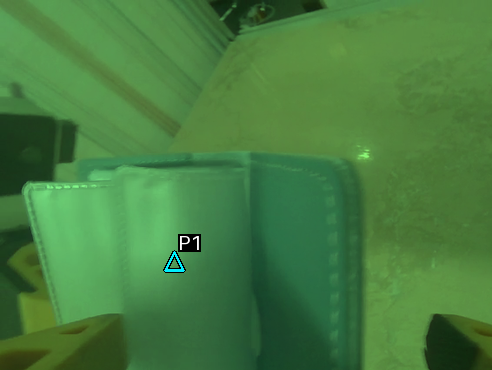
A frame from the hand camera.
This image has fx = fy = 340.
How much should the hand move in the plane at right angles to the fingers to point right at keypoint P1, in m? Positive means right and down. (-0.031, -0.012)
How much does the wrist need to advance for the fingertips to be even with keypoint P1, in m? 0.015
